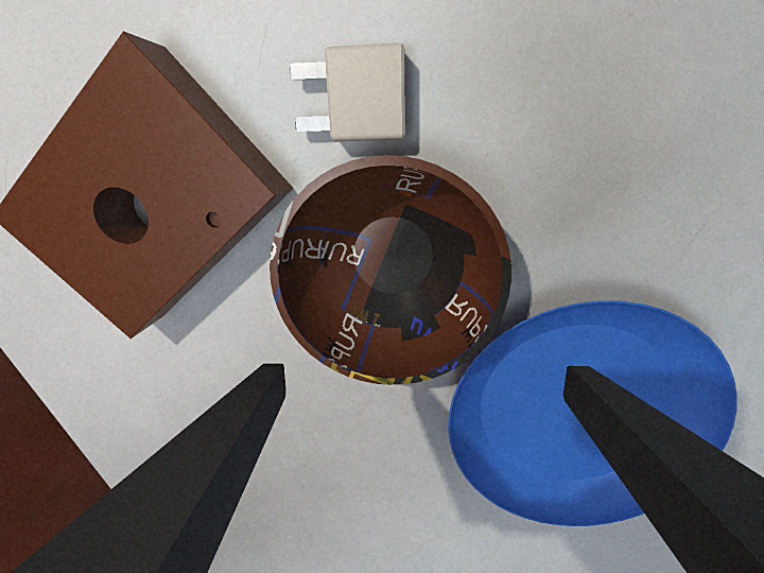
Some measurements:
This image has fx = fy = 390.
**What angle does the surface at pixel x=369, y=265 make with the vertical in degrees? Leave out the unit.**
90

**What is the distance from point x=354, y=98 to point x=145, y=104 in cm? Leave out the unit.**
9

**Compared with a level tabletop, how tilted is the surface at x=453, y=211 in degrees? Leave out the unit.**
50

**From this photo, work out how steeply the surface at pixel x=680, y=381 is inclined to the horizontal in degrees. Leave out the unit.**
30

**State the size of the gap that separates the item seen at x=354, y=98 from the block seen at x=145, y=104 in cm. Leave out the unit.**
2

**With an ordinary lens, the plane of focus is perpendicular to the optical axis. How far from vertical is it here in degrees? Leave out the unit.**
69

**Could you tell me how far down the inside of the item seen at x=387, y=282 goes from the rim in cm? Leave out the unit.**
4

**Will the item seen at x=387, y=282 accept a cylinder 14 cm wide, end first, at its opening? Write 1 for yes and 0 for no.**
0

